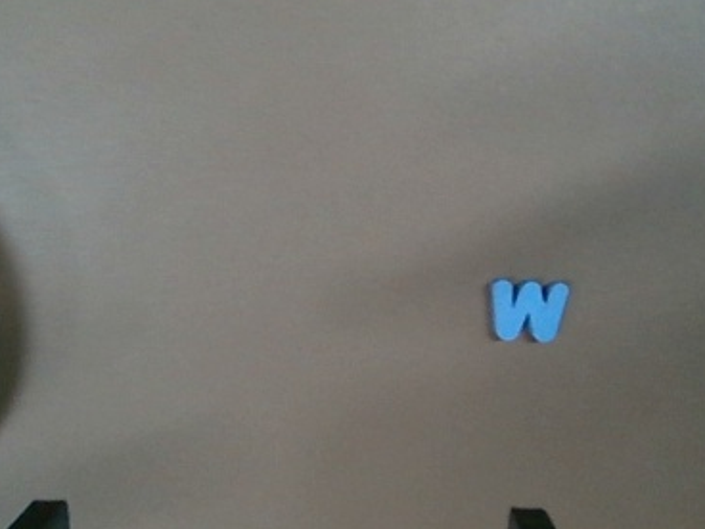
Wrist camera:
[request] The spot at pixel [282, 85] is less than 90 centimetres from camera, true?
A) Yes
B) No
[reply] A
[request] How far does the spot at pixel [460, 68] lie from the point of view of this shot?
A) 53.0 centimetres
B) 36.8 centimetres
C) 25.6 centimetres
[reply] B
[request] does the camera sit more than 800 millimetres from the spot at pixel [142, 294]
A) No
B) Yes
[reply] A
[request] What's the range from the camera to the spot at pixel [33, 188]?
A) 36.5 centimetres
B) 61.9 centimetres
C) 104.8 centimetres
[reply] A
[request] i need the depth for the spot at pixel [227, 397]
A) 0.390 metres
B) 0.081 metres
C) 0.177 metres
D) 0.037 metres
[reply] A
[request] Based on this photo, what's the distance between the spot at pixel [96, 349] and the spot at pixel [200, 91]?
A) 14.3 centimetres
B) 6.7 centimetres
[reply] A
